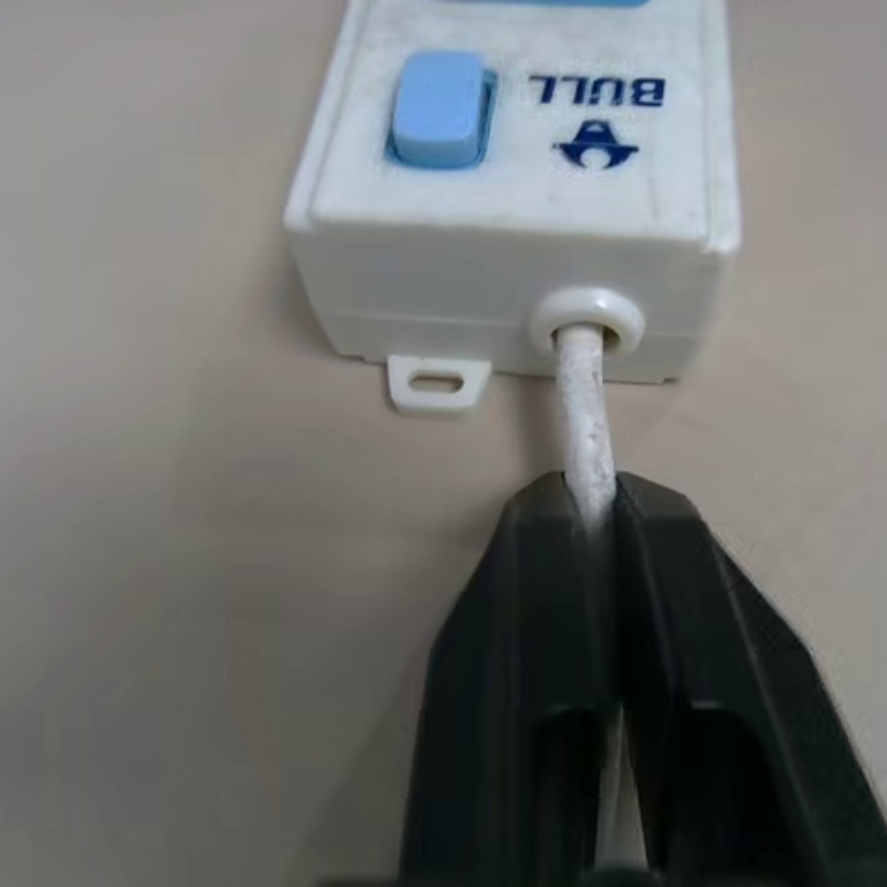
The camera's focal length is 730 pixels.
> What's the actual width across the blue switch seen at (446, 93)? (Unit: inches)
0.5 inches
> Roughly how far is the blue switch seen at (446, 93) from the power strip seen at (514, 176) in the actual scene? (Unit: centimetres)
1.5 centimetres
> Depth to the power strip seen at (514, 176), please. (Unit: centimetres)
9.6 centimetres
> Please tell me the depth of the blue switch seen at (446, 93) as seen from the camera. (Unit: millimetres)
97 millimetres
